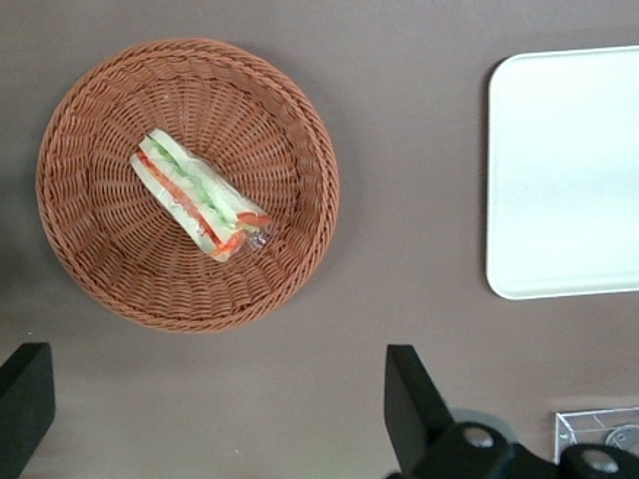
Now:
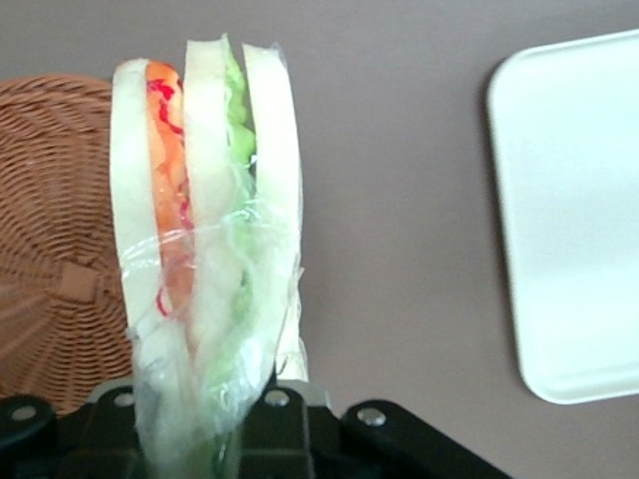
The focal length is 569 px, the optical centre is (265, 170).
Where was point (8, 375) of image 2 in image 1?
[130, 246]
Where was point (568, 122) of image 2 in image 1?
[541, 107]
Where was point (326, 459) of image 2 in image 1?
on the gripper
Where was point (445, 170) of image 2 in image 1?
[453, 131]
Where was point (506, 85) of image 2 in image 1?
[503, 77]
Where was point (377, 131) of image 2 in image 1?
[410, 99]
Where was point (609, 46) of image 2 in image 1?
[576, 57]
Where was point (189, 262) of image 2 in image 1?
moved
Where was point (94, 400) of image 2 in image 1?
on the gripper
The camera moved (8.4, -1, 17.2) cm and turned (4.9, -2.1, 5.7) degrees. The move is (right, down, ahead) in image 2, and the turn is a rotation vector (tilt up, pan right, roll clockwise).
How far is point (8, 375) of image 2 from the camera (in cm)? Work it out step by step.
Same point in image 1: (130, 246)
Lens distortion: small
Corrected for the turn = (130, 246) rotated by (-4.9, 2.1, -5.7) degrees = (161, 308)
Shift in x = 161 − 8 = 153 px
Pixels from centre = 161 − 265 = -104 px
Depth = (focal length × move right − pixels from centre × move ahead) / shift = (569 × 8.4 − (-104) × 17.2) / 153 = (4779.6 − (-1788.8)) / 153 = 6568.4 / 153 = 42.9 cm
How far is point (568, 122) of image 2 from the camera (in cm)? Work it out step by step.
Same point in image 1: (541, 107)
Lens distortion: small
Corrected for the turn = (541, 107) rotated by (-4.9, 2.1, -5.7) degrees = (560, 127)
Shift in x = 560 − 568 = -8 px, too small to triangulate
Depth ≈ 40.0 cm
